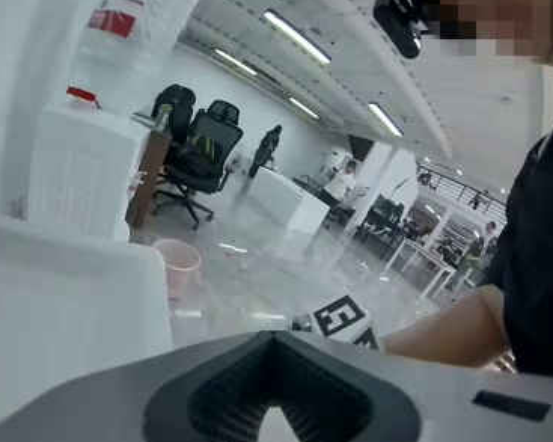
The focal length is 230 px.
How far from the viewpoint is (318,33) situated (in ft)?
7.99

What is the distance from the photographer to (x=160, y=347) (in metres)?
0.16

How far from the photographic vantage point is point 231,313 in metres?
1.34

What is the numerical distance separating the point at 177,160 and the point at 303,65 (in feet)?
12.39

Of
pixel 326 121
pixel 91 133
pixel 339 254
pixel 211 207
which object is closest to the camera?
pixel 91 133

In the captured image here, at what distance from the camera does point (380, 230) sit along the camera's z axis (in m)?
4.97

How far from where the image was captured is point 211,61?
15.126 feet

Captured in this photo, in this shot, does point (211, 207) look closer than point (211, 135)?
No

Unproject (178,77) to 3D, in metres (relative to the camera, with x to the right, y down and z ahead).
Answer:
(-2.281, -3.382, 4.571)

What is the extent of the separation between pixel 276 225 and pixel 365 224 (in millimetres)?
2809

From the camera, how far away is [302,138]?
5.33 meters

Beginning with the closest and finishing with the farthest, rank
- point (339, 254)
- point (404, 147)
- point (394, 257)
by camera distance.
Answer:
point (339, 254) → point (394, 257) → point (404, 147)

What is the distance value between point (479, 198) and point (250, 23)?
5973 mm

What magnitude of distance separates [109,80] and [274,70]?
5633 millimetres

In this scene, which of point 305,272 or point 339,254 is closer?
point 305,272

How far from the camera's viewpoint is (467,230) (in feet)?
13.85

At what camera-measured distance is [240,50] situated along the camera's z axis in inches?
180.60

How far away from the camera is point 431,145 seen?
4.30 metres

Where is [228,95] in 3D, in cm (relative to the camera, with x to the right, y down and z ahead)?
(-113.8, -299.7, 495.9)

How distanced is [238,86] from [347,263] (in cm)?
463.7

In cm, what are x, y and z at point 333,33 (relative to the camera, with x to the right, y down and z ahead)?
(85.6, -276.2, 275.9)

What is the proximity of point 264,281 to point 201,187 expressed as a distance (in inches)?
40.10

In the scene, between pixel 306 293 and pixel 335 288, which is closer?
pixel 306 293
